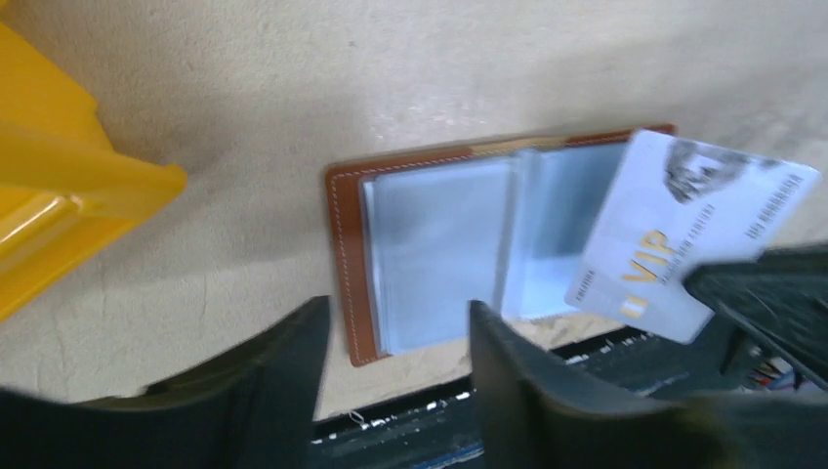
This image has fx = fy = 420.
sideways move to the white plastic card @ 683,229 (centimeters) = right: 10
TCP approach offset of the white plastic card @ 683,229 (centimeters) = 2
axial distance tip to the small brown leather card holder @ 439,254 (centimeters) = 3
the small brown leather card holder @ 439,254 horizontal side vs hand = right
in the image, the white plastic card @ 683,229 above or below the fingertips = above
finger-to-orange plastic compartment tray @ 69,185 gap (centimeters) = 10
